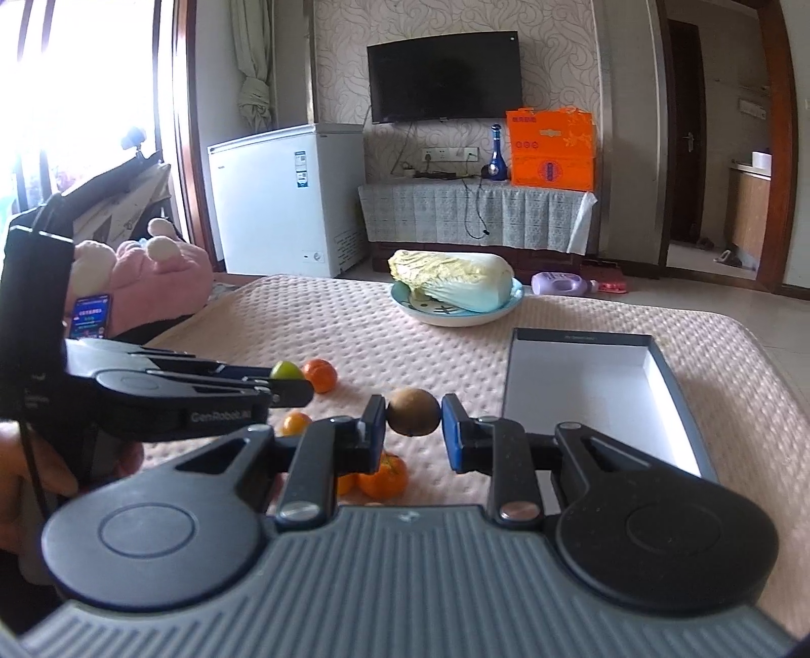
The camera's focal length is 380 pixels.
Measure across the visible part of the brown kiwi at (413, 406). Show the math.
Actual size ≈ 2.0 cm
Endpoints: (413, 387), (413, 436)
Size in pixels = 436 − 387 = 49 px
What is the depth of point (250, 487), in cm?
6.5
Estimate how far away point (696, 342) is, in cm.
42.7
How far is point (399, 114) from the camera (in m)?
2.066
